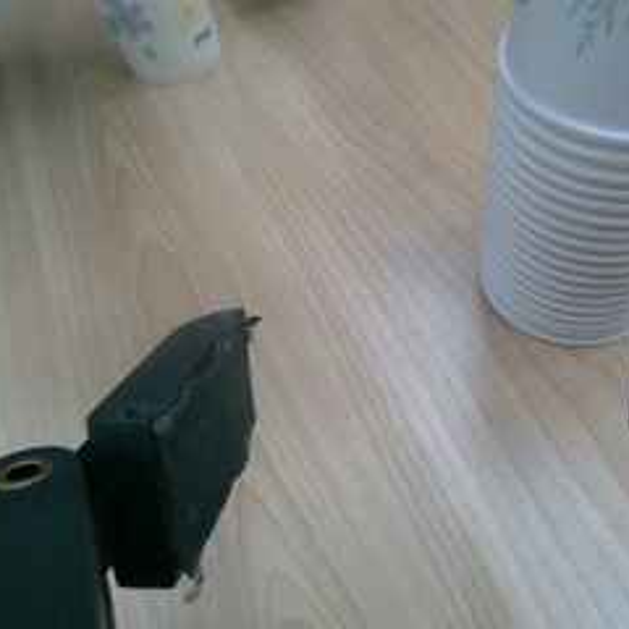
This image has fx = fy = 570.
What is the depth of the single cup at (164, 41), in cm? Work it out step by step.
Actual size ≈ 5.4 cm
Edges: (116, 41), (218, 41)
Size in the image = 218 − 116 = 102 px
Distance from the camera = focal length × actual size ÷ size in the image = 570 × 5.4 ÷ 102 = 30.2 cm
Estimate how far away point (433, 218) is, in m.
0.255
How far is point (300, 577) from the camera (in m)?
0.174
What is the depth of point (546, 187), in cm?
16.0
